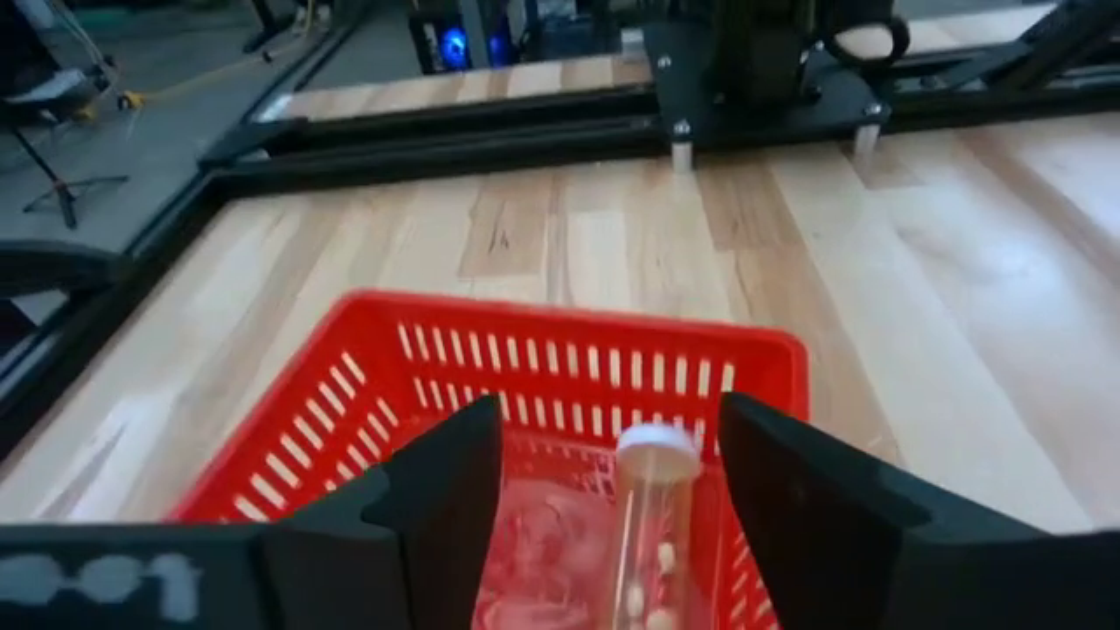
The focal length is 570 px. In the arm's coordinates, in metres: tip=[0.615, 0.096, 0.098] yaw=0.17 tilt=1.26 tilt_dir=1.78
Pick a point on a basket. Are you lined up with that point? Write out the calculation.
Basket: pixel (382, 382)
Where the gripper would land, going straight down: (640, 610)
Gap right in the image ≈ -0.084 m
Gap up in the image ≈ 0.074 m
Image right, in the arm's axes = (cos(yaw), sin(yaw)) = (cos(0.17), sin(0.17)) = (0.986, 0.169)
Image up, in the arm's axes = (-sin(yaw), cos(yaw)) = (-0.169, 0.986)
Move = gap right × image right + gap up × image up = -0.084 × (0.986, 0.169) + 0.074 × (-0.169, 0.986) = (-0.095, 0.059) m
Target = tip + move = (0.615, 0.096) + (-0.095, 0.059) = (0.520, 0.155) m
Distance to move = √((-0.095)² + 0.059²) = 0.112 m
Lined up (within 0.02 m)? 0.112 ≥ 0.02, so no
